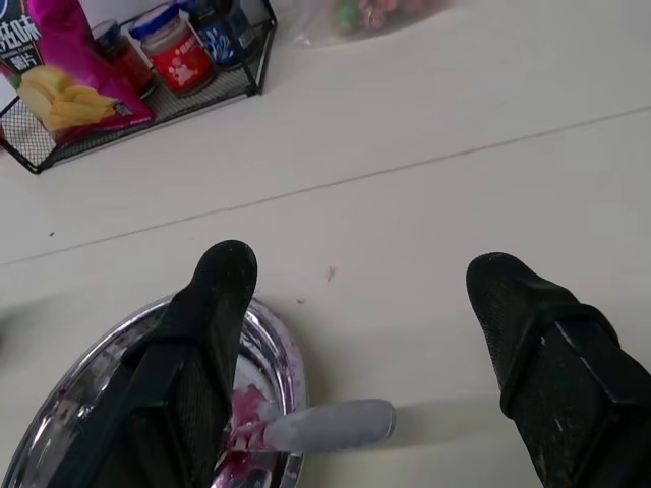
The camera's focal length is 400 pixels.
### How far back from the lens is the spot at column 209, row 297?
roughly 7.8cm

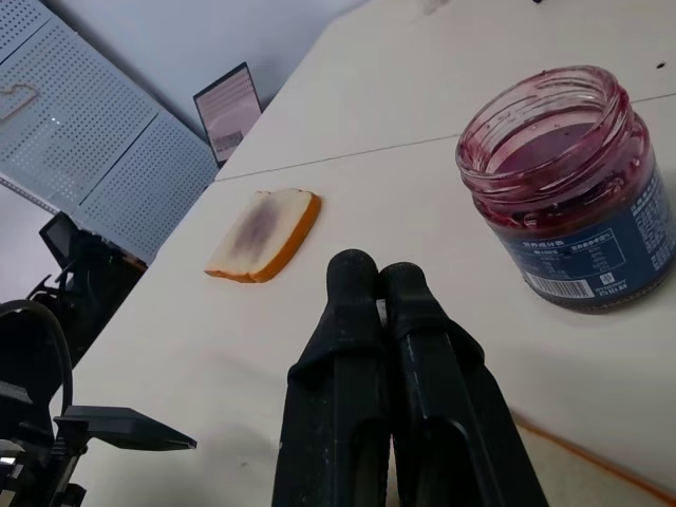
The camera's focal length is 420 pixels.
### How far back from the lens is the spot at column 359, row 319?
roughly 7.5cm

